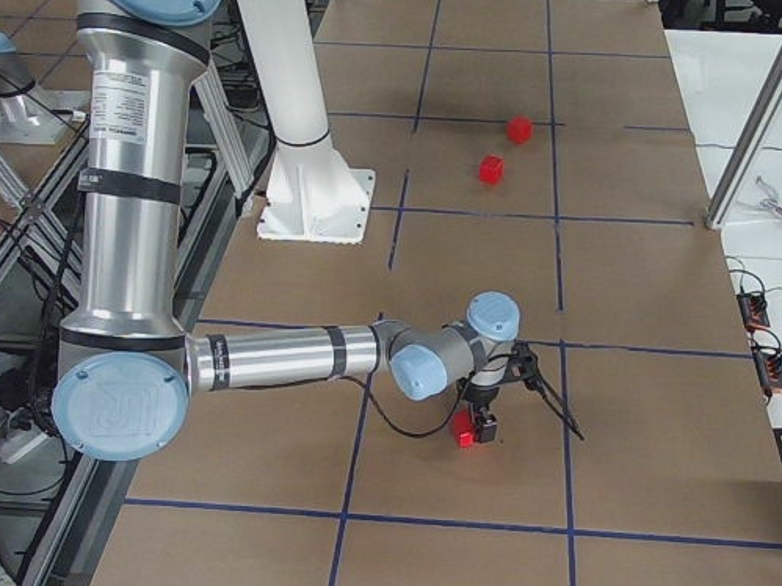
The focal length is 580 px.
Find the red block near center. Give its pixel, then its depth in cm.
(491, 168), 151.8 cm
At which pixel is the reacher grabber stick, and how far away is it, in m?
(771, 202), 1.641 m
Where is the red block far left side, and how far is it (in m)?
(519, 127), 1.621 m
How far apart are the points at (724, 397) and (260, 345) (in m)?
0.894
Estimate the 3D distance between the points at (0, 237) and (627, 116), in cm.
172.9
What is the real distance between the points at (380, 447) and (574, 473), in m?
0.366
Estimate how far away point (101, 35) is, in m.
0.526
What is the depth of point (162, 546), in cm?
99.4
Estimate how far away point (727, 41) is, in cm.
217.9
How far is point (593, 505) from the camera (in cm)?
103.3
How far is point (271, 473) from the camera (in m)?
1.068
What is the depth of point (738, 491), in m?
1.050
